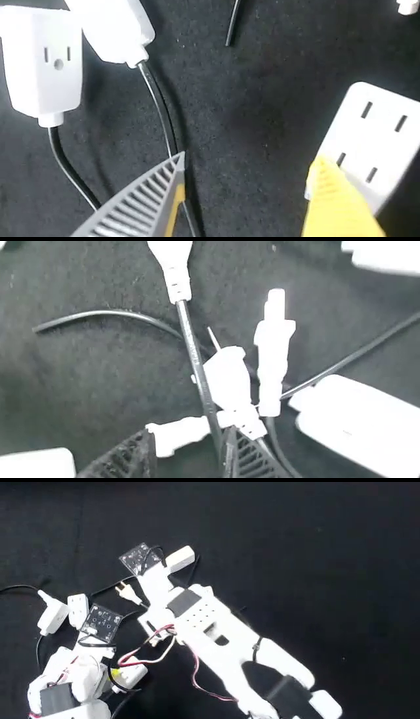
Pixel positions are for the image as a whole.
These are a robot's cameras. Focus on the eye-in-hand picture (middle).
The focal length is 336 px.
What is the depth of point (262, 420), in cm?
15.4
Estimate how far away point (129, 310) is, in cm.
15.8
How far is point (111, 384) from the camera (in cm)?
16.4
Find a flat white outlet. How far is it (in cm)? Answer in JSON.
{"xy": [361, 424], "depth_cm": 13.6}
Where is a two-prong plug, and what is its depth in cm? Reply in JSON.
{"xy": [231, 378], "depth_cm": 14.9}
